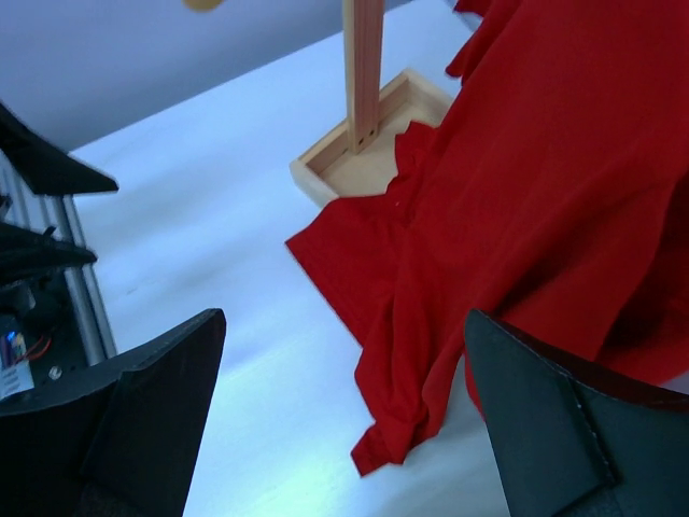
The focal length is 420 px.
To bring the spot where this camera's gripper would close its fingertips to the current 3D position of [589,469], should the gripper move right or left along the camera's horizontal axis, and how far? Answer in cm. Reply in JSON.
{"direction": "right", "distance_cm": 4.4}

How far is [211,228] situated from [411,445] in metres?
0.40

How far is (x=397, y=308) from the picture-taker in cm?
48.0

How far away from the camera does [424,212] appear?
45.8 centimetres

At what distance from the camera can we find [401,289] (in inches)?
18.75

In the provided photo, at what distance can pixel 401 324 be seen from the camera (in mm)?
477

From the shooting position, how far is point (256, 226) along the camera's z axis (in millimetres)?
610

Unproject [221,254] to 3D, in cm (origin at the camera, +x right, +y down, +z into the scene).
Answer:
(-18.1, -1.2, 60.0)

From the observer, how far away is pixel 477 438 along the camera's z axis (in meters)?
0.49

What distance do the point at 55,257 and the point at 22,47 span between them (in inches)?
17.27

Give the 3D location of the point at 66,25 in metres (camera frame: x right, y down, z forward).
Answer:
(-0.386, -0.325, 0.570)

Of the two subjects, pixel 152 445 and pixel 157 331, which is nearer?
pixel 152 445

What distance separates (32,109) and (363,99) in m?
0.52

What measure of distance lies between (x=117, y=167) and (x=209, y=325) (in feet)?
2.13

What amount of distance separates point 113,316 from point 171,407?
0.56 meters

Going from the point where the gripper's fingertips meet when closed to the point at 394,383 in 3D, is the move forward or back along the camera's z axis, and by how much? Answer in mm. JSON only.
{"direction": "forward", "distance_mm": 327}

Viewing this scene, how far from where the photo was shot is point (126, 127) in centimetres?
69.3

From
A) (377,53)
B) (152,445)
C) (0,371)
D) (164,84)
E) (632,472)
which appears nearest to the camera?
(632,472)

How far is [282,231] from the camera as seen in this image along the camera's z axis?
23.83 inches

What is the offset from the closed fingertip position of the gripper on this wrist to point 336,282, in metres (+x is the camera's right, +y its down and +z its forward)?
(-0.015, 0.007, 0.417)

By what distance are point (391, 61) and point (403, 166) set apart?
0.21 m

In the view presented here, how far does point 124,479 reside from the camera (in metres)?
0.08

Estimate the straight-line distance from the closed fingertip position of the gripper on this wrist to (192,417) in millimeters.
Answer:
58

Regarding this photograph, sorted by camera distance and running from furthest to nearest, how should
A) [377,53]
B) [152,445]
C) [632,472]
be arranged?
[377,53], [152,445], [632,472]

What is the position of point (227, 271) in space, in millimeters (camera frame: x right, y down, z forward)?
(-169, 12, 589)

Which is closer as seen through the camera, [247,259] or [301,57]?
[247,259]

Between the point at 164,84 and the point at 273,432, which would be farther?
the point at 164,84
